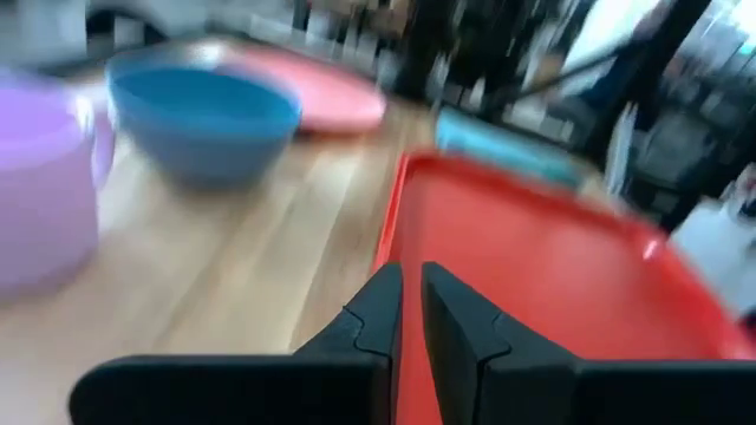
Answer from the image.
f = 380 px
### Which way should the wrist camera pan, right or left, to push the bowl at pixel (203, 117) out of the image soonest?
right

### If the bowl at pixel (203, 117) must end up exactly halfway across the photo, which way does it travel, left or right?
right

